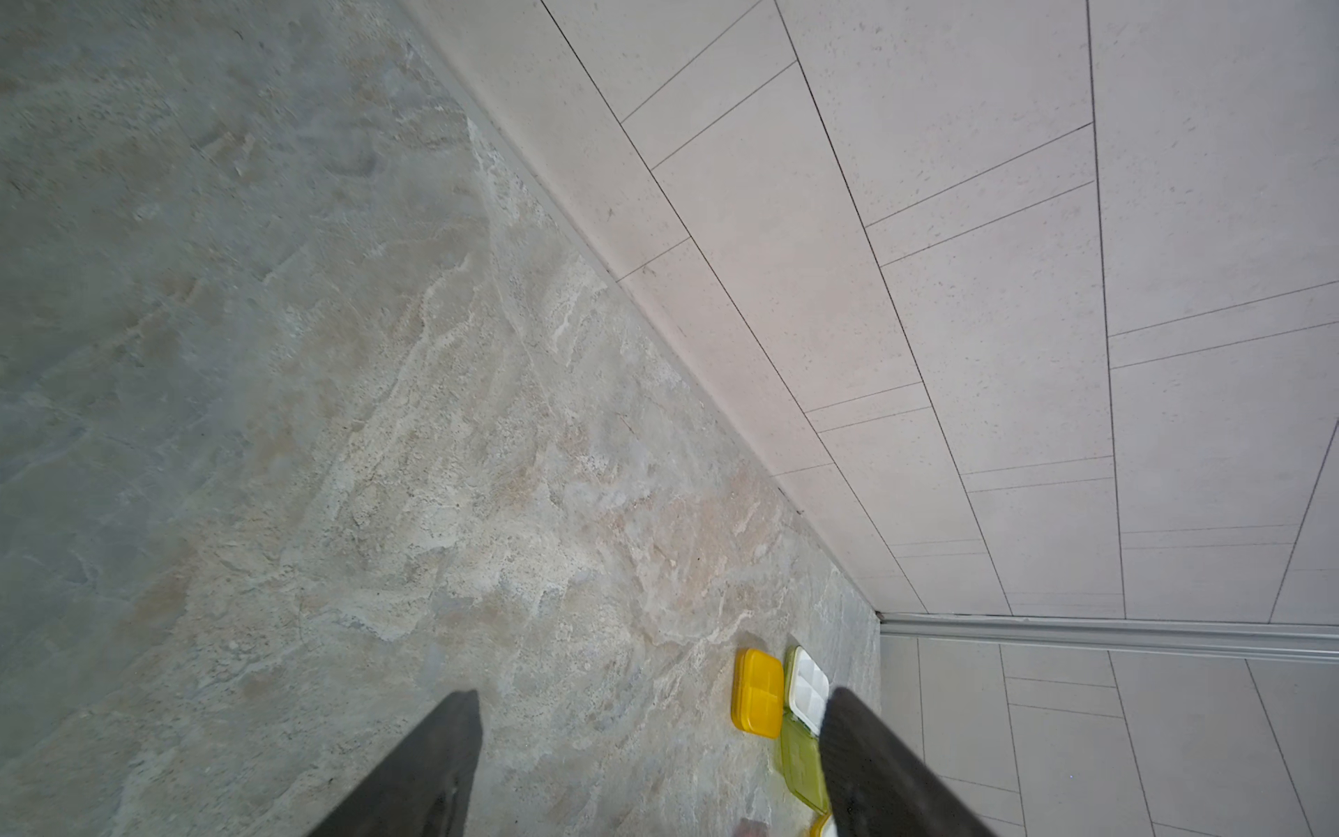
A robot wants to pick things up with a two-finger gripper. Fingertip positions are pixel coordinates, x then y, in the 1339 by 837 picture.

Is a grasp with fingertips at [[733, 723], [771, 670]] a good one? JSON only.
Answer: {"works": true}

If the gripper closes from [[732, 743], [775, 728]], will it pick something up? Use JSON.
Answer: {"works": false, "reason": "slips"}

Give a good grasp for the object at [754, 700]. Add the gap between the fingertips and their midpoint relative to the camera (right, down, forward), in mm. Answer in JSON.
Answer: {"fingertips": [[755, 749], [759, 642]], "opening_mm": 89, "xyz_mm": [107, 236, 464]}

